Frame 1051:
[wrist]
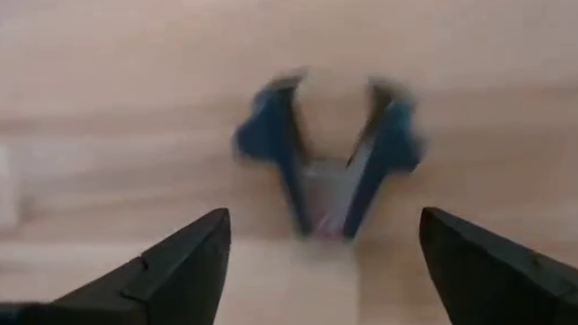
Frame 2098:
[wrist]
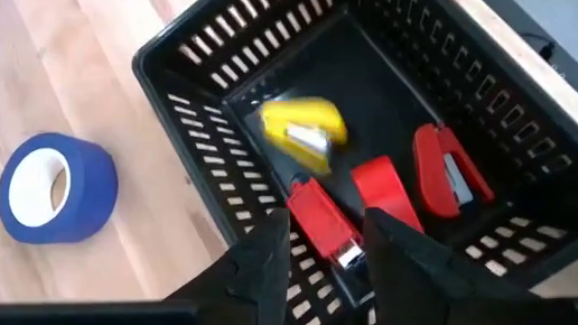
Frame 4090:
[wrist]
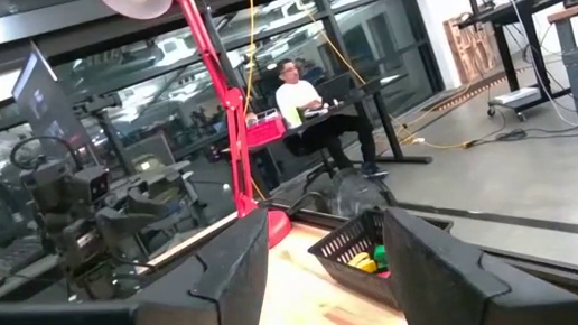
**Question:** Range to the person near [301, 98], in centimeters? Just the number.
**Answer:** 286.2

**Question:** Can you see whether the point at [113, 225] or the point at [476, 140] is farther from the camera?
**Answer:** point at [476, 140]

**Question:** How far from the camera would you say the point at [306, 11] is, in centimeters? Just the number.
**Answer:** 442.8

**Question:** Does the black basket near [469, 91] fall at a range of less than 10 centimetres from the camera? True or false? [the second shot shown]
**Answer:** False

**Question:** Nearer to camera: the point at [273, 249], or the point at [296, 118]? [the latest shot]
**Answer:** point at [273, 249]

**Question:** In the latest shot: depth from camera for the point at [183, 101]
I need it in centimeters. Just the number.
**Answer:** 418.3

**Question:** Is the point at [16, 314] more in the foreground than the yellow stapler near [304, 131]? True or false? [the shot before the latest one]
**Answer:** True

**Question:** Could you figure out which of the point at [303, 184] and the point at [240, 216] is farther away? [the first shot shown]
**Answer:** point at [240, 216]

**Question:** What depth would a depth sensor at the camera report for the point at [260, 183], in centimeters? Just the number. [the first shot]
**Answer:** 14.4

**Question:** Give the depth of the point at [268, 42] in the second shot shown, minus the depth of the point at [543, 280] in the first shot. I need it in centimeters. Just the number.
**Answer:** 12.1

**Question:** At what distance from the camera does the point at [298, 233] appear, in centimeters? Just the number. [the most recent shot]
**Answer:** 68.1

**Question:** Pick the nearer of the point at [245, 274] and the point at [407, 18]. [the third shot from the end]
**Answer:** point at [407, 18]

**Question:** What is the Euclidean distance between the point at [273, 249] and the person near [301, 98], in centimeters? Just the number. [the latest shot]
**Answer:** 230.4

